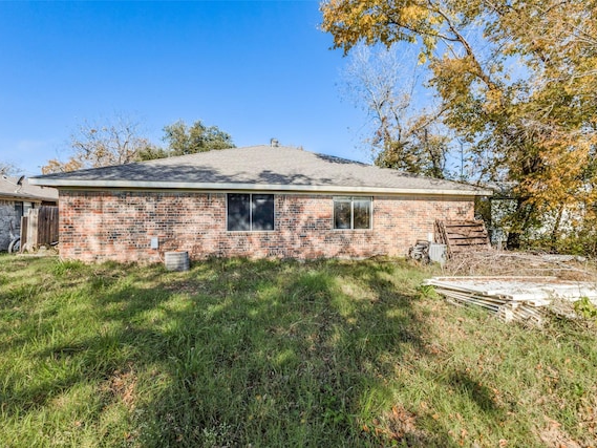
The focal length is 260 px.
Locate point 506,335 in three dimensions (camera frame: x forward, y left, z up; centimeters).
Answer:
(348, -280, -150)

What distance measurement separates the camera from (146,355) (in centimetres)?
292

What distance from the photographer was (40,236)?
1007 cm

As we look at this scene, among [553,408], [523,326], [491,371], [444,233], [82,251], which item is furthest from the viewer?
[444,233]

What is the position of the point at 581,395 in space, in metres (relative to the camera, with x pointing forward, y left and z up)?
(2.48, -2.71, -1.64)

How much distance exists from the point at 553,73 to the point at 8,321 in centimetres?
1329

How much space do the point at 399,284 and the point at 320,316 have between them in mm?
2507

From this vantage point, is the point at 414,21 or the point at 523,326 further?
the point at 414,21

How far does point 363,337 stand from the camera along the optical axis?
343cm

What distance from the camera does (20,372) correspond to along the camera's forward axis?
8.41 feet

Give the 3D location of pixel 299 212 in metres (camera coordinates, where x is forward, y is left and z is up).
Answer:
(8.75, -0.03, 0.38)

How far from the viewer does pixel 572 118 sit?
775 centimetres

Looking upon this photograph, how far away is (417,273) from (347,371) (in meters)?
4.65

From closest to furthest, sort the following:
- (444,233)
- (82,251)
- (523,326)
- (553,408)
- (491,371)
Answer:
1. (553,408)
2. (491,371)
3. (523,326)
4. (82,251)
5. (444,233)

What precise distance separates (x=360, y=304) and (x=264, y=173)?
6.08 meters

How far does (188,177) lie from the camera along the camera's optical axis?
802 centimetres

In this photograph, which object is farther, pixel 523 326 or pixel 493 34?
pixel 493 34

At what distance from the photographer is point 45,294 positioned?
4644 mm

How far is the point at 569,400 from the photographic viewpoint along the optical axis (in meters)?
2.44

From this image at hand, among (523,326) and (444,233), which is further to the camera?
(444,233)

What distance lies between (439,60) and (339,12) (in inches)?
171

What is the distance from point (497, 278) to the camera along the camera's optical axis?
5435 millimetres

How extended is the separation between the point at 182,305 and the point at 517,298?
5.26 metres
